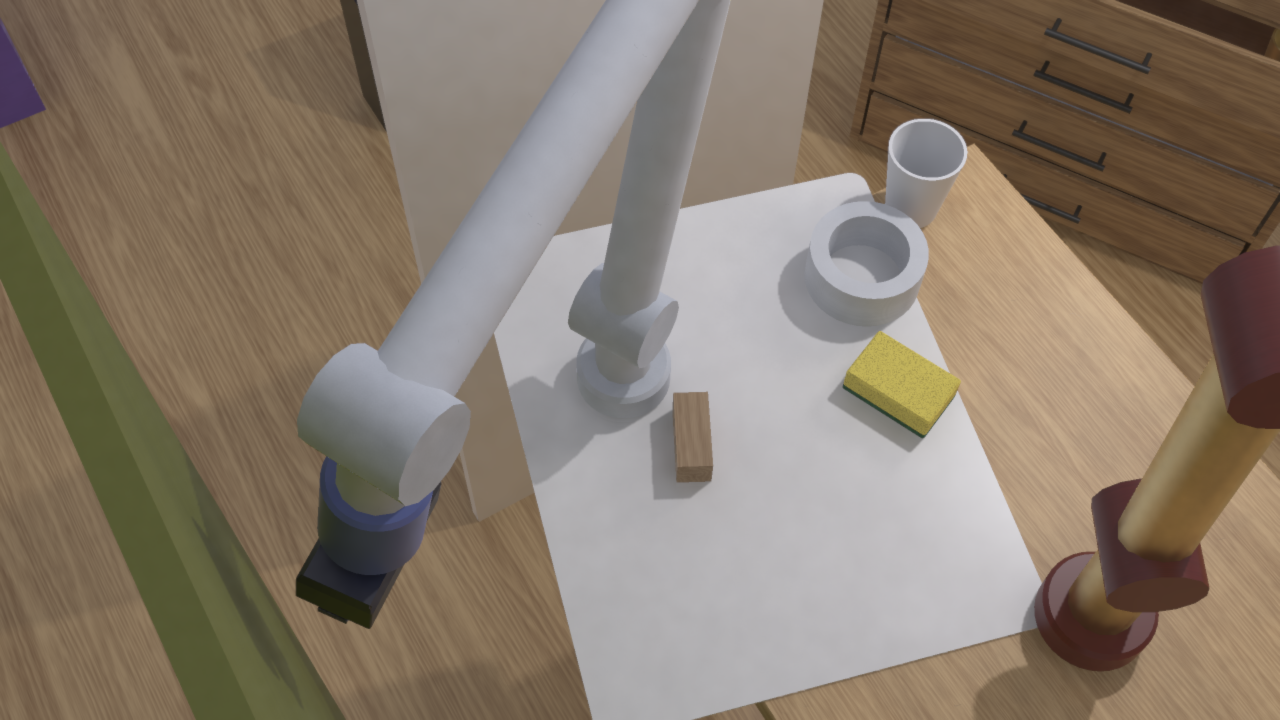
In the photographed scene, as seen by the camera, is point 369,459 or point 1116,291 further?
point 1116,291

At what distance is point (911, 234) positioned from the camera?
4.349 ft

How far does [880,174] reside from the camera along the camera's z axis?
2.551 m

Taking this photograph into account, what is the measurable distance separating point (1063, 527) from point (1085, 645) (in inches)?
4.94

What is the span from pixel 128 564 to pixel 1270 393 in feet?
1.935

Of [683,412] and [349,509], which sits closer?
[349,509]

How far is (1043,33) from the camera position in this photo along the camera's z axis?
2.090 metres

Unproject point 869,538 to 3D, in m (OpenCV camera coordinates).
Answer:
(0.198, 0.154, 1.222)

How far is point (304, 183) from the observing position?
253.0 centimetres

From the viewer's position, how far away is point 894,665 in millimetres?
1165

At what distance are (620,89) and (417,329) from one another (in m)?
0.199

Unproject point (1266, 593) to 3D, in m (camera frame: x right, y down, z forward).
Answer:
(0.532, 0.198, 1.202)

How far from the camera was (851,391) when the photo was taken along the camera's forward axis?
1.289 m

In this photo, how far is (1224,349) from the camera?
78.8 cm

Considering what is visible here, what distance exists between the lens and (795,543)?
3.998 feet

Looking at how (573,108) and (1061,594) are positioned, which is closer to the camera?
(573,108)

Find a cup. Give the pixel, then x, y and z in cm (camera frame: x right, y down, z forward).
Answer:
[923,158], at (27.7, -19.7, 137.9)

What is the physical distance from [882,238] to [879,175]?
122.7cm
